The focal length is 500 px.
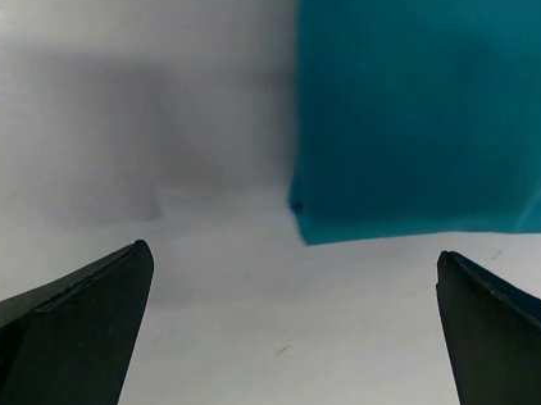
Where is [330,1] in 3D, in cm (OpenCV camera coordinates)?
(1.6, -5.3, 13.2)

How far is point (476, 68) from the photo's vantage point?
0.15m

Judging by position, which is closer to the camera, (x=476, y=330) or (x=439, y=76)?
(x=476, y=330)

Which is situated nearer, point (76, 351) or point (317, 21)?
point (76, 351)

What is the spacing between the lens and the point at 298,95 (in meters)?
0.15

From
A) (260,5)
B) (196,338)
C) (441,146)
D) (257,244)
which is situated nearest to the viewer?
(260,5)

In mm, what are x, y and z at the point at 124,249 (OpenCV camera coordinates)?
(-40, 13, 143)

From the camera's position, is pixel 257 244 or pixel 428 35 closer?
pixel 428 35

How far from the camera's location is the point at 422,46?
143 mm

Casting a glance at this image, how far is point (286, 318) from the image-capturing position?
0.22 meters

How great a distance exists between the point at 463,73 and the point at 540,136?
4.4cm

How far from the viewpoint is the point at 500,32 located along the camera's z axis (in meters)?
0.15

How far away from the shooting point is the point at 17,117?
0.453 feet

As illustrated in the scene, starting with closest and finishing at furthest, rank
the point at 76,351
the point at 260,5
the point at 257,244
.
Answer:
1. the point at 76,351
2. the point at 260,5
3. the point at 257,244

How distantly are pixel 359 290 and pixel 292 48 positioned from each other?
0.388ft

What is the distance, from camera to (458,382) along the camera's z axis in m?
0.13

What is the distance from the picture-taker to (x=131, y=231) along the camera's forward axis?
171mm

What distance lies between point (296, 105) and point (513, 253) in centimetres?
14.0

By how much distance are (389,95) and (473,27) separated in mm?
31

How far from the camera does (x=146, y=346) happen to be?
0.21m

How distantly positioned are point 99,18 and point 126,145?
37mm

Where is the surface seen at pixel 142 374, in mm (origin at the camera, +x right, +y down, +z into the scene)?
(-55, 75, 224)
